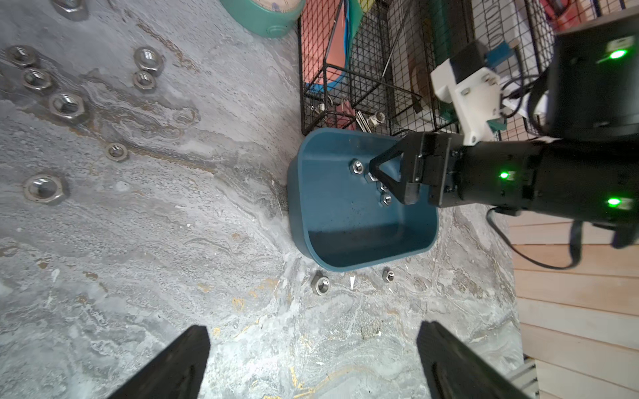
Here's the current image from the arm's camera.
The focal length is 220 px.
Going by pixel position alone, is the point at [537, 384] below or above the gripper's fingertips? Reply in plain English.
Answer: In the frame, the point at [537, 384] is below the gripper's fingertips.
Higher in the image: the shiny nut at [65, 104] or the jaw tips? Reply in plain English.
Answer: The shiny nut at [65, 104] is higher in the image.
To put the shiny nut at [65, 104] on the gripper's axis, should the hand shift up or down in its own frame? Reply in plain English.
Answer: Move the gripper up.
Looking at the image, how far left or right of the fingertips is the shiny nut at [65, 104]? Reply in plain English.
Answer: That's 23.2 centimeters left.
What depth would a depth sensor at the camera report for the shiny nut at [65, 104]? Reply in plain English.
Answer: Somewhere near 20.9 centimeters.
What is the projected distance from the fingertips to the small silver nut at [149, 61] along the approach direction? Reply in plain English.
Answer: 22.2 centimeters forward.
